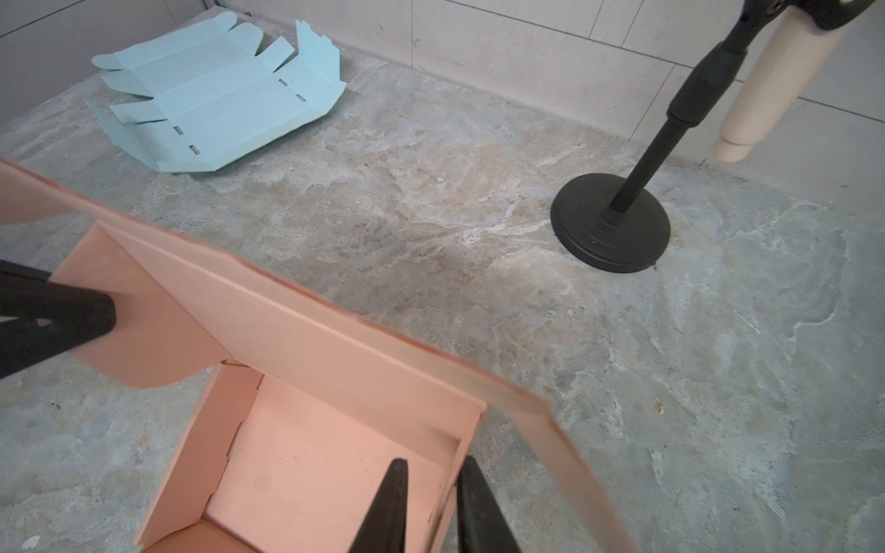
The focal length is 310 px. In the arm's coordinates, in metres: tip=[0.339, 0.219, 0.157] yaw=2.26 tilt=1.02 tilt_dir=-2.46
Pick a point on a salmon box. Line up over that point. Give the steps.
Salmon box: pixel (299, 446)
Spot straight below the gripper: (422, 491)
Gap right in the picture ≈ -0.080 m
Gap up in the picture ≈ 0.023 m
Picture right, in the arm's axes = (cos(yaw), sin(yaw)) = (cos(2.26), sin(2.26)) = (-0.636, 0.772)
Picture up, in the arm's axes = (-sin(yaw), cos(yaw)) = (-0.772, -0.636)
Move = gap right × picture right + gap up × picture up = -0.080 × (-0.636, 0.772) + 0.023 × (-0.772, -0.636) = (0.033, -0.076) m
Target = tip + move = (0.339, 0.219) + (0.033, -0.076) = (0.372, 0.143) m
Distance to move = √(0.033² + (-0.076)²) = 0.083 m
Lined up before moving (within 0.02 m)? 0.083 ≥ 0.02, so no
